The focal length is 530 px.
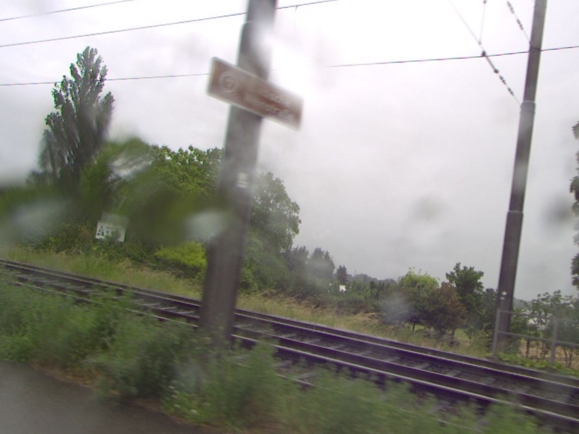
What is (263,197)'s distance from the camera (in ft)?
220

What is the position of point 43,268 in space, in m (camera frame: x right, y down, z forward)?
(-8.58, 1.84, 20.24)

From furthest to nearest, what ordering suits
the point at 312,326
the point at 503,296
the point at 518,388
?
the point at 312,326
the point at 503,296
the point at 518,388

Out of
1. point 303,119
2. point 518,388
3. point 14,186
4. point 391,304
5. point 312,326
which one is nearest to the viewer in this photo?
point 303,119

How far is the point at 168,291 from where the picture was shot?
17.7 m

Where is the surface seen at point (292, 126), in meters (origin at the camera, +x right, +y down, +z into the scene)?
(0.04, -0.82, 5.22)

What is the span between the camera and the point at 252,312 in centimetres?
1609

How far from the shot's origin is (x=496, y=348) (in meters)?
11.1

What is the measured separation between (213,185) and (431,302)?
2070 centimetres

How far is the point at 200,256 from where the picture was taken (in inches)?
1285

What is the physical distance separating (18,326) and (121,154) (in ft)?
115

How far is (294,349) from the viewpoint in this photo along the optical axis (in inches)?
365

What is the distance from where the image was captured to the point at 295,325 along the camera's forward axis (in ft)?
44.1

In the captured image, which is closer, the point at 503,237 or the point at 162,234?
the point at 503,237

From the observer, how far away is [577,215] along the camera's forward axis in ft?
41.1

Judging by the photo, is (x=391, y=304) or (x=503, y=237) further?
(x=391, y=304)

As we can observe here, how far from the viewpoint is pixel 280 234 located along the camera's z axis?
66496 millimetres

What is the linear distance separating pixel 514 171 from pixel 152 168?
33.9m

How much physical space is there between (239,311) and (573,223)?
29.2 ft

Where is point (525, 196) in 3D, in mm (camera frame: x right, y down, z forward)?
(5776, -522, 12408)

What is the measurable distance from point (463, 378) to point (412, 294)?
2289 centimetres

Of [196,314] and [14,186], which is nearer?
[196,314]

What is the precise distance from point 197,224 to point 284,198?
32.2 meters
